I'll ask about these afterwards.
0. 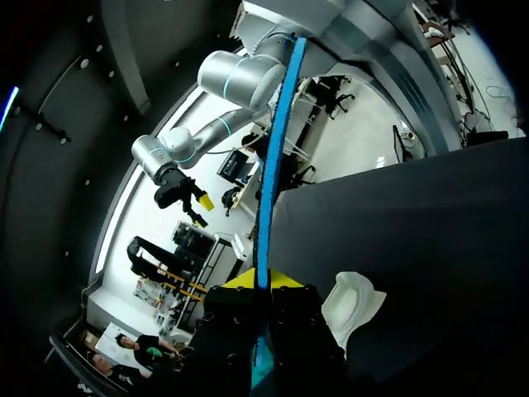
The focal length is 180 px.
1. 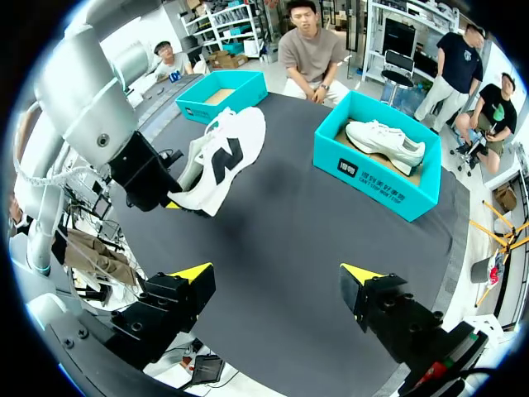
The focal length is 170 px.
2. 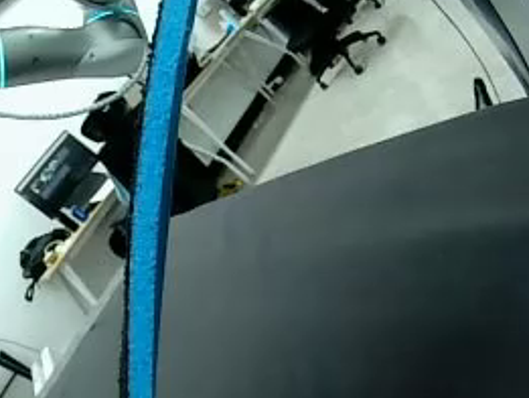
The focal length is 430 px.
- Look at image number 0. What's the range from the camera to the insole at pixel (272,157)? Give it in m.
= 0.08
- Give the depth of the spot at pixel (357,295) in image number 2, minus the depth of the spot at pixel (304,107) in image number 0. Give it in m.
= -3.44
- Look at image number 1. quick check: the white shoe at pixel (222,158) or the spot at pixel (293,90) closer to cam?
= white shoe at pixel (222,158)
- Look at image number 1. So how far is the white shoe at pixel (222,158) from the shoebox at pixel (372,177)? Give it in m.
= 0.37
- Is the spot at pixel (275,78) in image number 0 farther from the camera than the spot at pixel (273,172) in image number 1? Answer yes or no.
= No
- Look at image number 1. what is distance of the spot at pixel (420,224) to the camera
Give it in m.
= 0.41
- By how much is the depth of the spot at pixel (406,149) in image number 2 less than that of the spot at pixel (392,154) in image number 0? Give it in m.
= 0.86
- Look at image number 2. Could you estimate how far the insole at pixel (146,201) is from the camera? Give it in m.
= 0.08
